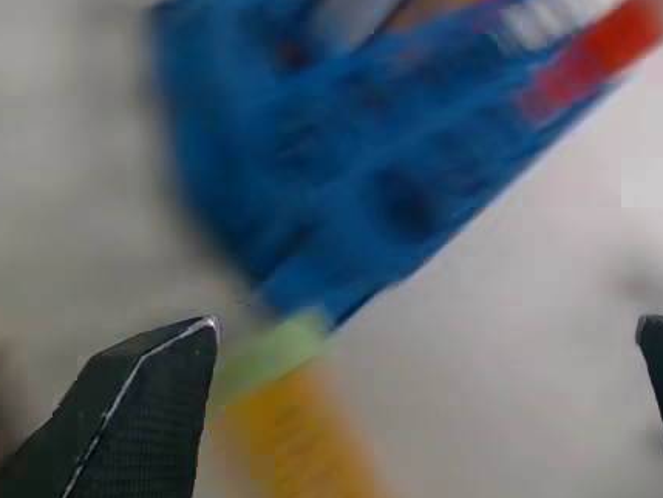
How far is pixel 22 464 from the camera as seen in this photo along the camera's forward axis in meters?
0.062

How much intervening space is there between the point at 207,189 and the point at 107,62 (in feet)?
0.211

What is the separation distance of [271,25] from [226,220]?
67 mm

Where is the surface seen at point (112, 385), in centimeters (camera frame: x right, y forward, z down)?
(-2.5, 7.1, 1.6)

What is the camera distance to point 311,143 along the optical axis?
7.59 inches

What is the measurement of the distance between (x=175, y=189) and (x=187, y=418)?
0.426ft

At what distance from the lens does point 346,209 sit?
18.5 cm

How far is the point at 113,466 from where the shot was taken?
66mm

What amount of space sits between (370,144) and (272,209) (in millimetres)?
45

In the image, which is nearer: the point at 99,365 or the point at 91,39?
the point at 99,365

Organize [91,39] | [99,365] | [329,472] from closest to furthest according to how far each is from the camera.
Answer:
[99,365] → [329,472] → [91,39]

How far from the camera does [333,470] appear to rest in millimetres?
171

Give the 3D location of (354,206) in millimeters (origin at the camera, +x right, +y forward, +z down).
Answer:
(7, 188, -13)

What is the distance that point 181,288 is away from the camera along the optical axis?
0.194m

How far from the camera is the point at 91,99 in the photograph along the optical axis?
0.210 metres

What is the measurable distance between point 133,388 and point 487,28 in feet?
0.886

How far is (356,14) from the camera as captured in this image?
201 mm

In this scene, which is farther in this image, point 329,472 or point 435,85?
point 435,85

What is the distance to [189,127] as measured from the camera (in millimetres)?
200

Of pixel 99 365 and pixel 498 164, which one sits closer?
pixel 99 365

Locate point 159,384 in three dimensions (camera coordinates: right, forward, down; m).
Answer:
(-0.022, 0.079, 0.018)

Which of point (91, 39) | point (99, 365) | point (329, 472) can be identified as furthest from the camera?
point (91, 39)

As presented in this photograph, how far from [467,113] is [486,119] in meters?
0.011
